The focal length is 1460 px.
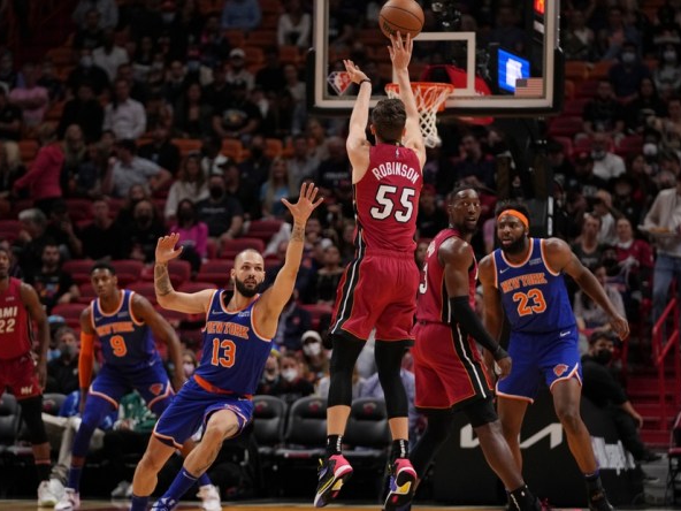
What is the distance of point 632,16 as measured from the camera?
2118cm

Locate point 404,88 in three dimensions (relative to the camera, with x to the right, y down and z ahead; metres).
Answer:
(0.43, -1.13, 9.88)

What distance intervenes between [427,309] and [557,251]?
1.11 metres

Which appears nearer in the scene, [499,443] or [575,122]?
[499,443]

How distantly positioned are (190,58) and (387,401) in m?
13.7

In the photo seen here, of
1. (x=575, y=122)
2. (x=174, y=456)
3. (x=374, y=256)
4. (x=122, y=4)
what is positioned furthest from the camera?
(x=122, y=4)

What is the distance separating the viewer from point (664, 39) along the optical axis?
2053 cm

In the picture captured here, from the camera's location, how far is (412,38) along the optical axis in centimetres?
1033

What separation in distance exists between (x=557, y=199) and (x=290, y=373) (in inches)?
149

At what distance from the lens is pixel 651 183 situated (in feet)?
59.7

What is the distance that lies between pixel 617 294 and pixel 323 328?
3329 mm

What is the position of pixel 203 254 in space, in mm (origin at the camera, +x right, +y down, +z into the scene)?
(-1777, -7, 19015)

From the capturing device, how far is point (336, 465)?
9.18 metres

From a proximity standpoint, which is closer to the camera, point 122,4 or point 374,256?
point 374,256

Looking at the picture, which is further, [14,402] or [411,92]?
[14,402]

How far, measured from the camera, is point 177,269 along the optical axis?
18209 millimetres

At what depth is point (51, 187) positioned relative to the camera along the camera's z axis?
67.1 ft

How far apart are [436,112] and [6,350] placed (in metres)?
5.14

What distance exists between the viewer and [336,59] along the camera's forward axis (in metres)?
21.2

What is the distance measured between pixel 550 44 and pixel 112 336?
480 cm

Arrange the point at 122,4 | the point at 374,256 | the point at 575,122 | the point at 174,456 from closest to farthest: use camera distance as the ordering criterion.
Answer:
the point at 374,256
the point at 174,456
the point at 575,122
the point at 122,4

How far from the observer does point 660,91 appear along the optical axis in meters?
20.0

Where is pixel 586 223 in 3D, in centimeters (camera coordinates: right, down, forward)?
(283, -36, 1678)
